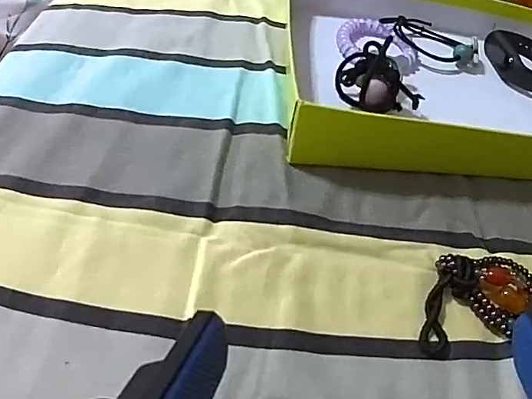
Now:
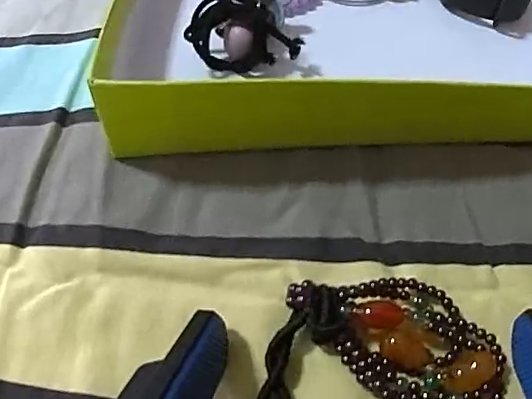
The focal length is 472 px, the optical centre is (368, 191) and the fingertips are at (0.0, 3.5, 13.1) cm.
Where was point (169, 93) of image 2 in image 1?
[349, 120]
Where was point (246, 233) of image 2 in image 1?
[397, 225]
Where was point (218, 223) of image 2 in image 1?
[376, 216]
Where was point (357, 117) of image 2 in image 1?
[463, 153]
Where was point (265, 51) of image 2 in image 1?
[394, 100]
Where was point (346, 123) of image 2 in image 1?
[455, 157]
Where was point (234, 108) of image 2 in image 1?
[387, 137]
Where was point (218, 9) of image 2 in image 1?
[362, 64]
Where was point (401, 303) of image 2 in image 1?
[508, 271]
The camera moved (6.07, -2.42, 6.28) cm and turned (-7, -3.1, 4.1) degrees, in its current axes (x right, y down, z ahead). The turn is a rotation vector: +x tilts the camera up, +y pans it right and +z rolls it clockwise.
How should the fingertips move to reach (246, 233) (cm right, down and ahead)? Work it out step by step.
In image 1: (397, 225)
Lens distortion: small
Without the rotation = (397, 225) rotated by (7, 3.1, -4.1) degrees = (423, 164)
Shift in x = 423 - 246 = 177 px
Pixels from centre = 423 - 368 = 55 px
Depth = (focal length × move right - pixels from centre × move ahead) / shift = (472 × 6.07 - 55 × 6.28) / 177 = (2865.04 - 345.4) / 177 = 2519.64 / 177 = 14.2 cm
Right of the camera = (x - centre x) × depth / focal length = (246 - 368) × 14.2 / 472 = -3.7 cm
Down from the camera = (y - centre y) × depth / focal length = (233 - 191) × 14.2 / 472 = 1.3 cm
Offset = (right, down, depth) - fingertips = (-3.7, 1.3, 14.2) - (0.0, 3.5, 13.1) = (-3.7, -2.2, 1.1) cm
Between the fingers? no
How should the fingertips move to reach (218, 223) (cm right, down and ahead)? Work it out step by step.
In image 1: (376, 216)
Lens distortion: small
Without the rotation = (376, 216) rotated by (7, 3.1, -4.1) degrees = (401, 157)
Shift in x = 401 - 218 = 183 px
Pixels from centre = 401 - 368 = 33 px
Depth = (focal length × move right - pixels from centre × move ahead) / shift = (472 × 6.07 - 33 × 6.28) / 183 = (2865.04 - 207.24) / 183 = 2657.8 / 183 = 14.5 cm
Right of the camera ≈ -4.8 cm
Down from the camera ≈ 1.0 cm
Offset = (right, down, depth) - fingertips = (-4.8, 1.0, 14.5) - (0.0, 3.5, 13.1) = (-4.8, -2.5, 1.4) cm
Between the fingers? no
